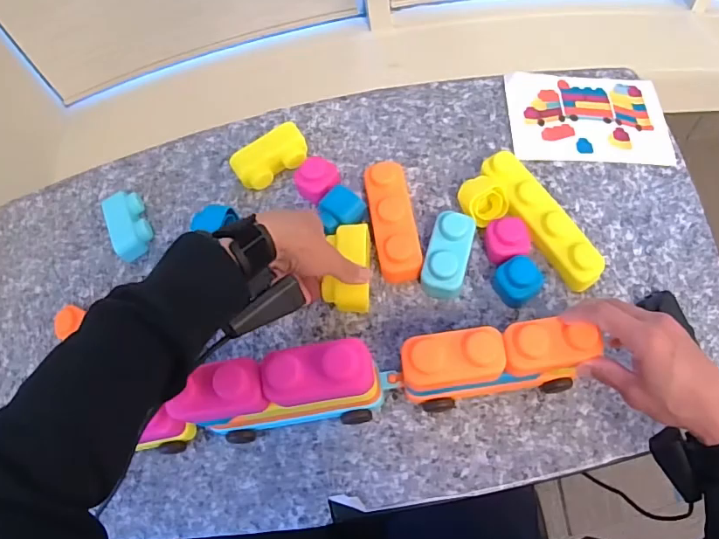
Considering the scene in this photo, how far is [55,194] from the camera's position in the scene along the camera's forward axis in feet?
2.294

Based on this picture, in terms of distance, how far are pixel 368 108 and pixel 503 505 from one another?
51.9 centimetres

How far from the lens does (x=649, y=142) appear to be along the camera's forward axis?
60.4cm

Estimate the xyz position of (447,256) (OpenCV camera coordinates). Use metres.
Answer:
(0.090, -0.014, 0.546)

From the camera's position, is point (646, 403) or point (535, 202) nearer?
point (646, 403)

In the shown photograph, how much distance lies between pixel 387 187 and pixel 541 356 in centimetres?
25.0

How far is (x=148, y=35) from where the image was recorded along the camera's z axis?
120.8 centimetres

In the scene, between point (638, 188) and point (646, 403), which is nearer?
point (646, 403)

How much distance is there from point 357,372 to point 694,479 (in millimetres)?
302

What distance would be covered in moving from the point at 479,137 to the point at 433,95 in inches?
3.39

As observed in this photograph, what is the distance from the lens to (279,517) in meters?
0.504

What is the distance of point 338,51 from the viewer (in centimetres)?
119.9

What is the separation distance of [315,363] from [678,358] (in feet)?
0.937

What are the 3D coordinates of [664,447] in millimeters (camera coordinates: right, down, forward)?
(253, 144, 377)

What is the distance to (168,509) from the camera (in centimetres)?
52.1

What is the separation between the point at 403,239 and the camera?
1.826 ft

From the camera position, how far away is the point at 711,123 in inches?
54.77

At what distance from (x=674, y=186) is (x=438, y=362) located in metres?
0.401

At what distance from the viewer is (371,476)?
1.671 feet

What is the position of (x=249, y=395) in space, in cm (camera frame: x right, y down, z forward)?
(-9.2, 10.2, 43.0)
